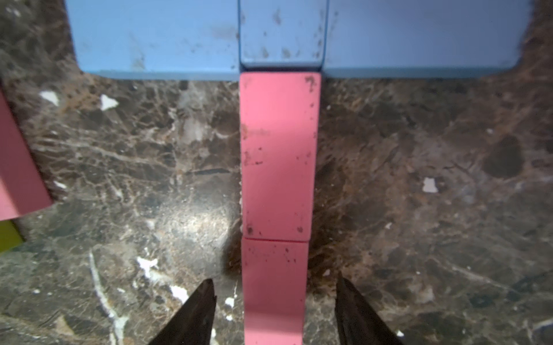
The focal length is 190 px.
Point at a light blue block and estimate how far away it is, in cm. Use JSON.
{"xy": [135, 38], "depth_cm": 6.7}
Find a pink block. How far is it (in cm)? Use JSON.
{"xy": [279, 97], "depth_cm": 6.8}
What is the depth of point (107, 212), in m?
0.100
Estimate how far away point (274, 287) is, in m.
0.087
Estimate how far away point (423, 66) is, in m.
0.063
